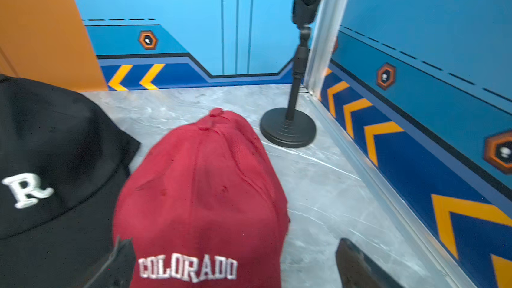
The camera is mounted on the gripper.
the black cap near (29, 145) left-right offset: Left by 206 mm.
the black cap near (29, 145) distance to camera: 202 mm.
